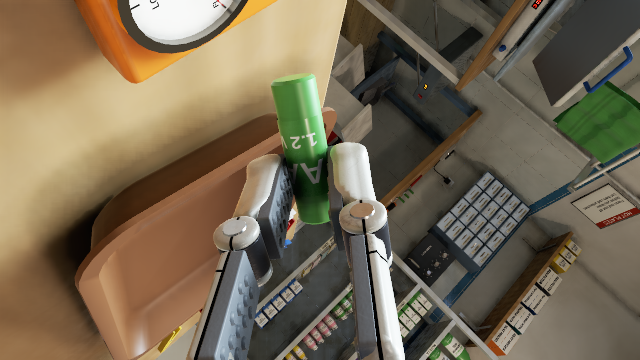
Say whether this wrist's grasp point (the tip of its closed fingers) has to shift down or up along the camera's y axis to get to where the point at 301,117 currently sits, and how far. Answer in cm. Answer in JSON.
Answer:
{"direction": "up", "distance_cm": 2.4}

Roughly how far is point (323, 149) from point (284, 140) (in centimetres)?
1.3

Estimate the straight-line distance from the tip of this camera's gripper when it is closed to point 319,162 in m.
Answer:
0.012

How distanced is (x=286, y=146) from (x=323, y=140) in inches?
0.47

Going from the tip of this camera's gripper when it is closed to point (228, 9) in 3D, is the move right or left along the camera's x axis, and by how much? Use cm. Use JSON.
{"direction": "left", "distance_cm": 3.4}

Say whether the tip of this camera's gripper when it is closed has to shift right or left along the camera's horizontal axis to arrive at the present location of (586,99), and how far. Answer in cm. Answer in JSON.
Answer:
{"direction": "right", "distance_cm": 108.0}

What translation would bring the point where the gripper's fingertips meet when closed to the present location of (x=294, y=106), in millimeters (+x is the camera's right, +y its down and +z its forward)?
(-4, -27, -2)

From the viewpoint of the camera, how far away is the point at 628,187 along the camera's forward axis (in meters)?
2.213

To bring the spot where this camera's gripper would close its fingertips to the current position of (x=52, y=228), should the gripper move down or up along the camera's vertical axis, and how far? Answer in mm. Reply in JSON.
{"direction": "down", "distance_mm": 23}

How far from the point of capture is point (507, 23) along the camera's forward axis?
5.101 ft

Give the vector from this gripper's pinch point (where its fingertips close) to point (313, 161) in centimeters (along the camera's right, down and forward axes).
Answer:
(0.2, -1.1, 0.5)

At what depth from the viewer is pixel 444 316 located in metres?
2.592

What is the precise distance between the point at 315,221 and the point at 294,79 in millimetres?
47

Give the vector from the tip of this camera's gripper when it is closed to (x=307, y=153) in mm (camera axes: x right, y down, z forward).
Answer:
(0, -13, 3)

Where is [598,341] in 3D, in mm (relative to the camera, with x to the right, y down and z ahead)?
(1755, 1017, 2646)

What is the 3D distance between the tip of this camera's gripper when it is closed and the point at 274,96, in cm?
3.3

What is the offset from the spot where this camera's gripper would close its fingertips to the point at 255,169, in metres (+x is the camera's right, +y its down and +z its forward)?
(-0.017, -0.008, 0.003)

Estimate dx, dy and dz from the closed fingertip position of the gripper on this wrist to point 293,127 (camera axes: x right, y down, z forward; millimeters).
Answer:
(-5, -21, 0)

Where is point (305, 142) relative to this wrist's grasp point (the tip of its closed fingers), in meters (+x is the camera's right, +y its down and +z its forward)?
(-0.001, -0.017, 0.002)

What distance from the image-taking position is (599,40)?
5.001 ft
